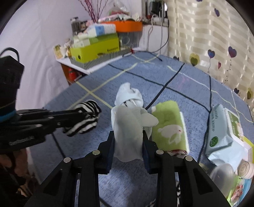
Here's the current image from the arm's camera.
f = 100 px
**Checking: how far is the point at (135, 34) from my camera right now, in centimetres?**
55.4 cm.

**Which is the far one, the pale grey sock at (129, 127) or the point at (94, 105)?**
The point at (94, 105).

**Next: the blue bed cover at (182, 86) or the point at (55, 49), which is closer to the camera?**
The blue bed cover at (182, 86).

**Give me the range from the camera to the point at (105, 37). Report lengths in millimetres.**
428 mm.

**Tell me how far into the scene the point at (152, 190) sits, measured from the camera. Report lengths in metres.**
0.114 m.

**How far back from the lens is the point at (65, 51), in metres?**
0.643 m.

